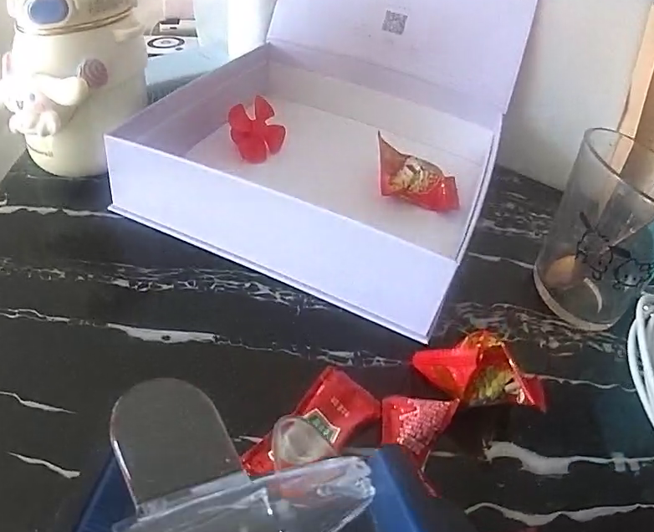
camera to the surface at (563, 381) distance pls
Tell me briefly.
About 28.0cm from the camera.
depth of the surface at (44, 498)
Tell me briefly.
Approximately 18.2cm.
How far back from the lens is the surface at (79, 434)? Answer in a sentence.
It's about 20.8cm away.
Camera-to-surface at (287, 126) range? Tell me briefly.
Roughly 43.6cm.
